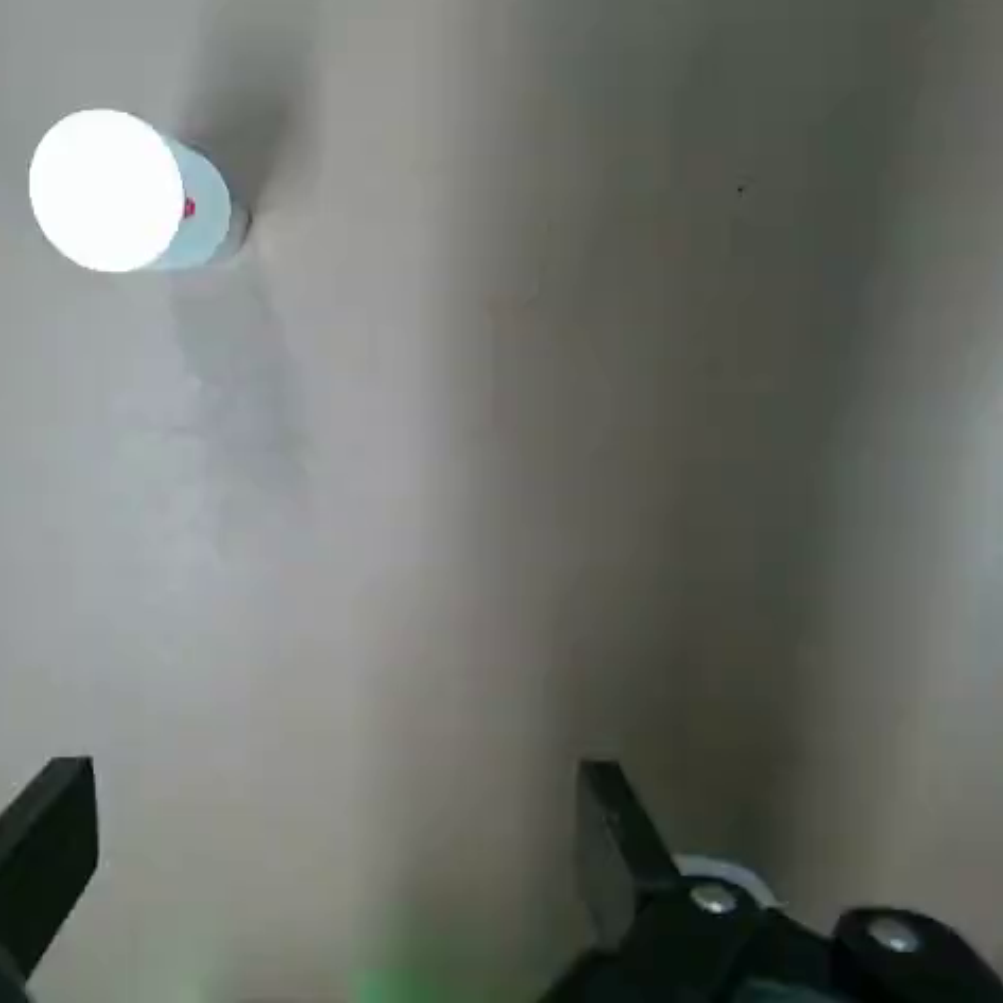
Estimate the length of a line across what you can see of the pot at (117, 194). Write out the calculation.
Actual span ≈ 5.8 cm
Edge pixels: (96, 270), (170, 137)
Apparent span = sqrt((170 - 96)^2 + (270 - 137)^2) = 152 px
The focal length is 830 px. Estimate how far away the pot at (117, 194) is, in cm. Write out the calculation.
Depth = focal length * actual span / apparent span = 830 * 5.8 / 152 = 31.7 cm
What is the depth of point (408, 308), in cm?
50.1
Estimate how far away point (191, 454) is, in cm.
52.4
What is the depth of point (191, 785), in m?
0.59
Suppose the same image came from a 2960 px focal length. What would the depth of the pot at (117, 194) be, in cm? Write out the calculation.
Depth = focal length * actual span / apparent span = 2960 * 5.8 / 152 = 112.9 cm
